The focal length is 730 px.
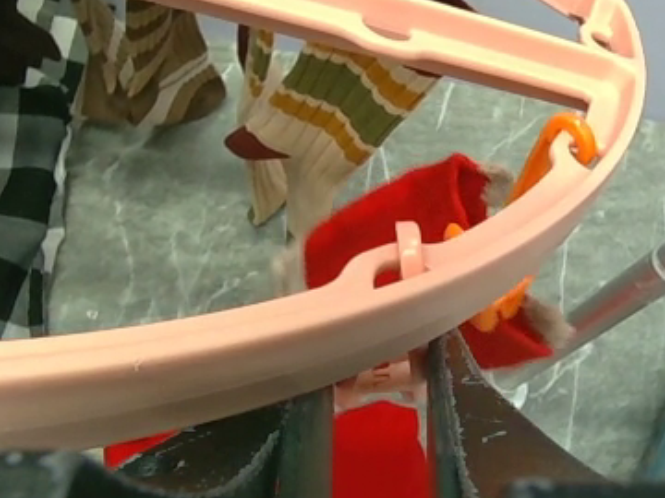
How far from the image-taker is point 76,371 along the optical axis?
0.085m

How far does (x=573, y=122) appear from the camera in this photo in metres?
0.140

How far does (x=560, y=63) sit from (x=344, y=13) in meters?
0.048

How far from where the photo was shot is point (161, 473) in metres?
0.075

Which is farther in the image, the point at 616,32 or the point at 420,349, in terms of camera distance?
the point at 616,32

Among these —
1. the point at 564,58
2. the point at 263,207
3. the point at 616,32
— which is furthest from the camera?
the point at 263,207

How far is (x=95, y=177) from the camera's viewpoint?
1.918ft

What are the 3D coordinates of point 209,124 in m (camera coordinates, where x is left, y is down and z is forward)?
(0.103, -0.106, 0.632)

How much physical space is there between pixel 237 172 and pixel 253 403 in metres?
0.533

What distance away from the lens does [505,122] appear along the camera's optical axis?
0.720m

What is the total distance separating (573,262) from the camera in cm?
66.6

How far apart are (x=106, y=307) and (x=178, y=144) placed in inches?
5.97

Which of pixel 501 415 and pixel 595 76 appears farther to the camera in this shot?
pixel 595 76

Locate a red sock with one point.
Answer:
[396,218]

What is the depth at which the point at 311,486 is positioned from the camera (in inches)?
3.62

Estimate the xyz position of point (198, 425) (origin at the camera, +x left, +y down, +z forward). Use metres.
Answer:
(0.017, 0.022, 0.094)

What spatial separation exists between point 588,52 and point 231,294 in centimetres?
44.7

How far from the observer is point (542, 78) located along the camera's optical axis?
0.489 ft
